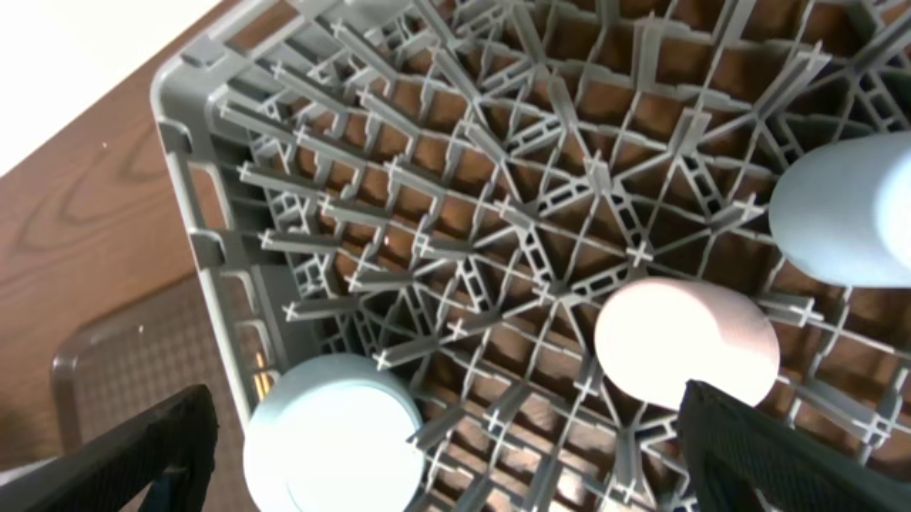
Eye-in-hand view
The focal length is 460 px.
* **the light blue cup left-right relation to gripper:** right
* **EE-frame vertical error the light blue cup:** up by 0.7cm
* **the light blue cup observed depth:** 19.8cm
